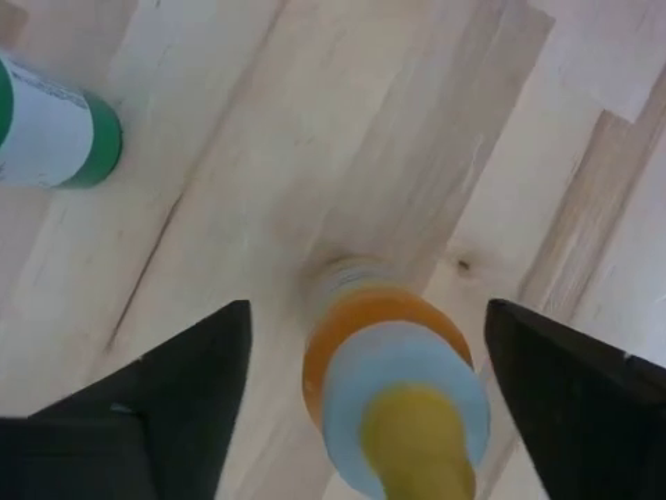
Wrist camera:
(1) In the camera image, which way does the gripper travel when it goes straight from the yellow-capped food coloring bottle at (x=390, y=396) over to the green-banded bottle at (x=14, y=124): right or left?
Solution: Left
(2) In image pixel coordinates, with x growing rightward, does the green-banded bottle at (x=14, y=124) have a larger x value than the yellow-capped food coloring bottle at (x=390, y=396)?
Solution: No
